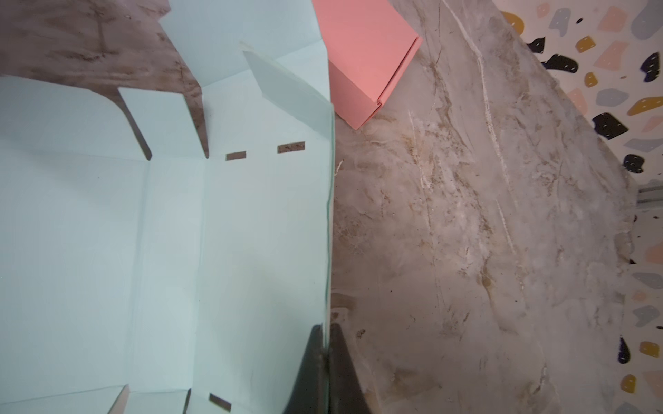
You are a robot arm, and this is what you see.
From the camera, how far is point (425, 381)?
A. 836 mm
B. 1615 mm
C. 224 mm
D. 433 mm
C. 224 mm
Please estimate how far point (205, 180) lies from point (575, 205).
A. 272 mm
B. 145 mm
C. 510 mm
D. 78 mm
C. 510 mm
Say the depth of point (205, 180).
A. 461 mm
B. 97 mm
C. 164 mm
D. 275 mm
C. 164 mm
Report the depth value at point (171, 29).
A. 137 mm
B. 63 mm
A. 137 mm
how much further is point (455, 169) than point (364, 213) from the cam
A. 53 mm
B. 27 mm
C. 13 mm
A. 53 mm
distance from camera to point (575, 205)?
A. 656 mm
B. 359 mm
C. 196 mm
B. 359 mm
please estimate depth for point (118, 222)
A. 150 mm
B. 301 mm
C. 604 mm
A. 150 mm
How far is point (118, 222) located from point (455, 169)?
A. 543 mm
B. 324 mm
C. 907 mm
B. 324 mm
